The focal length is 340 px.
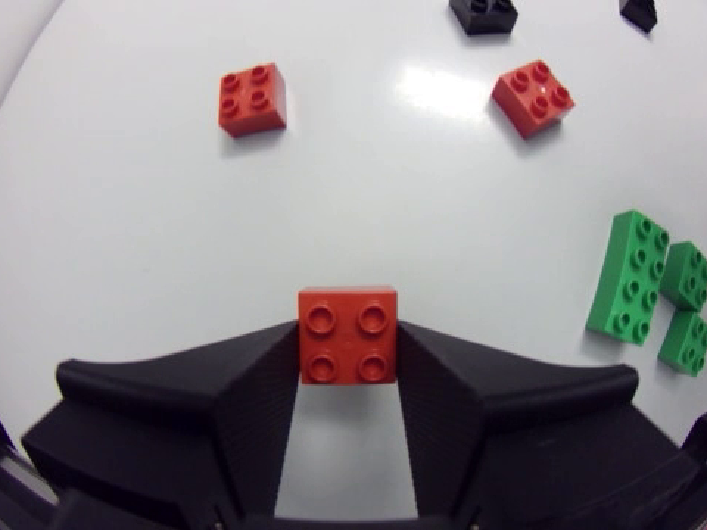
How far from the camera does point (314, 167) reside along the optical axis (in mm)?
158

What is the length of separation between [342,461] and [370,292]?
103 millimetres

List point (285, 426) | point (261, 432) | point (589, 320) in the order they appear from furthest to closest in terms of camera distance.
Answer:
point (589, 320)
point (285, 426)
point (261, 432)

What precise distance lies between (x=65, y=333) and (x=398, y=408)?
232mm

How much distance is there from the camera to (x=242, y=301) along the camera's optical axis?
6.25 inches

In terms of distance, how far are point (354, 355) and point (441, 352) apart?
3.9 cm

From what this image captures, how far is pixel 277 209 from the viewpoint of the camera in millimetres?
159

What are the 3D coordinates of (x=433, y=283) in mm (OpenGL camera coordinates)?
(37, -9, -150)

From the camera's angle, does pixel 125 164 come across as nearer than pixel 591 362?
No

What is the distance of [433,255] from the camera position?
0.150 m

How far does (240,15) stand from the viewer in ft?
0.560

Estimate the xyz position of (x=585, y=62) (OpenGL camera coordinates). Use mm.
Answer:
(150, 124, -145)

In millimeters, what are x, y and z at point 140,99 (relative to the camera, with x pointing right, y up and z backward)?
(-147, 111, -175)

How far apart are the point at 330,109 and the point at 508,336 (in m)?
0.143

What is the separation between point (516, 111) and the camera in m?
0.139

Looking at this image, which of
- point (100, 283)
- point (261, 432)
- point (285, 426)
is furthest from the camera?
point (100, 283)

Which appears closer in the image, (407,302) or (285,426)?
(285,426)

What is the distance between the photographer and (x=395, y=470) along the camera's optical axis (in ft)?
0.479

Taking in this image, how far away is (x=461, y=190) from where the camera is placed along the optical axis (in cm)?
15.0

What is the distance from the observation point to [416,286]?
150 millimetres

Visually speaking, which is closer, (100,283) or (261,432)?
(261,432)

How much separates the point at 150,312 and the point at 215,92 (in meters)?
0.135
